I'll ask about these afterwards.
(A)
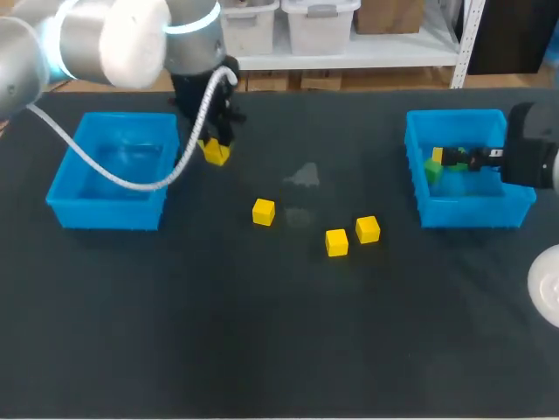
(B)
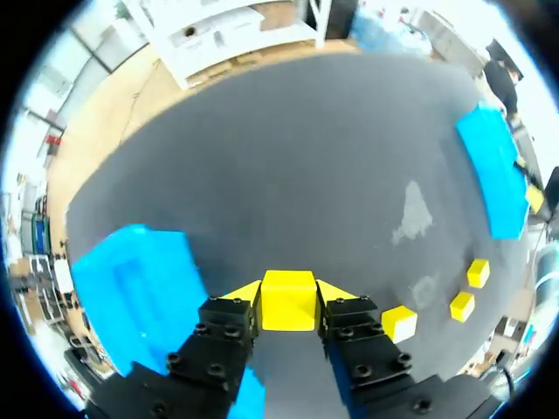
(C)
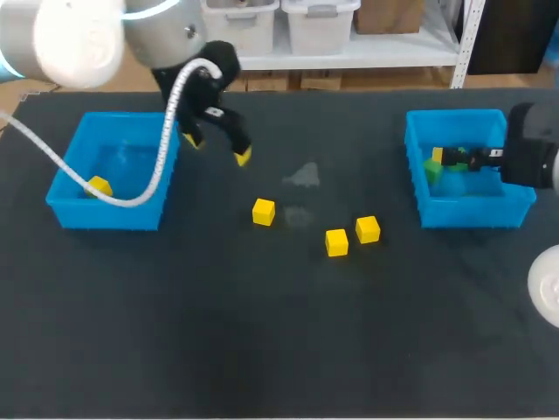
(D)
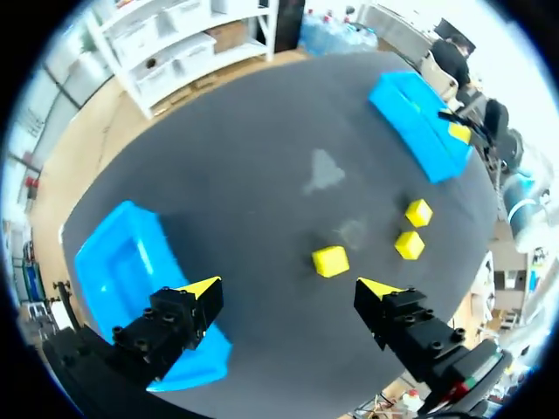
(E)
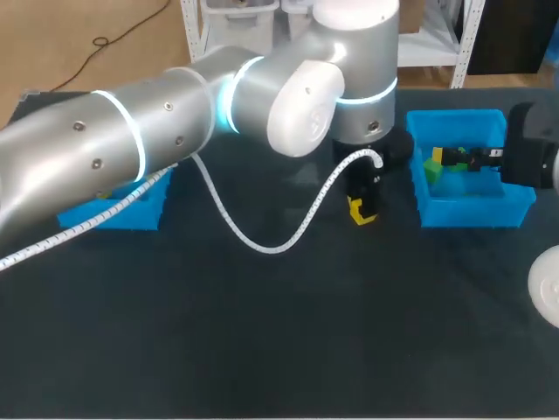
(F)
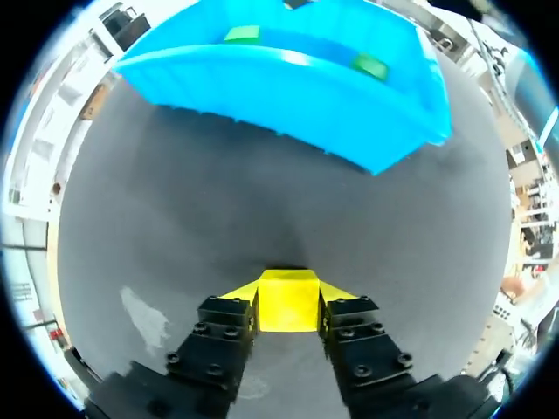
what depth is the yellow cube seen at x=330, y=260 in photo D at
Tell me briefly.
It's about 20.7 centimeters away.
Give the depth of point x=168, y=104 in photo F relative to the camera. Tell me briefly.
Roughly 12.0 centimeters from the viewpoint.
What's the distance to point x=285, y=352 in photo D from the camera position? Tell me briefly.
Depth: 20.5 centimeters.
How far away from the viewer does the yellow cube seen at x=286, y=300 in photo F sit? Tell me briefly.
I'd say 9.2 centimeters.
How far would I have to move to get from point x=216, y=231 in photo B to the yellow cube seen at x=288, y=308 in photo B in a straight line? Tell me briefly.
Approximately 10.2 centimeters.
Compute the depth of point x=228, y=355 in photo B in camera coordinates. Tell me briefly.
Looks like 5.5 centimeters.
